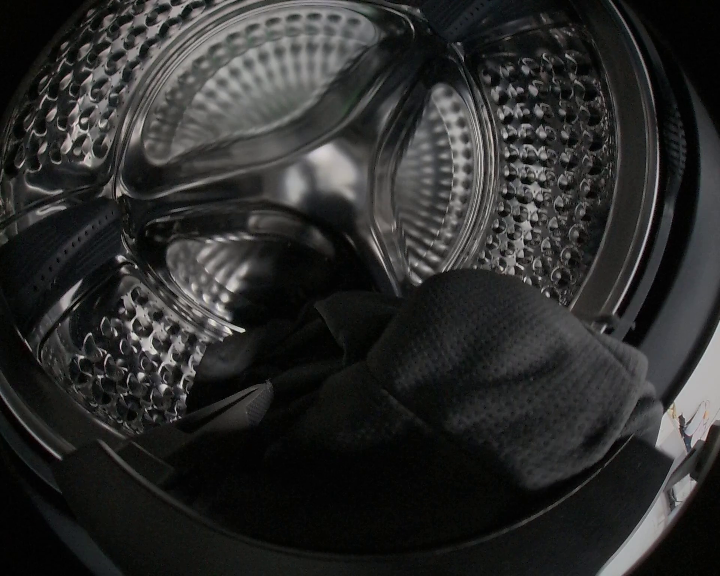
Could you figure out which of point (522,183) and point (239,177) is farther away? point (522,183)
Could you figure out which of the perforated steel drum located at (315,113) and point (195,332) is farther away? point (195,332)
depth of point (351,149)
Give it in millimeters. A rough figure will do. 162
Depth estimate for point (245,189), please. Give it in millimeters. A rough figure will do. 160
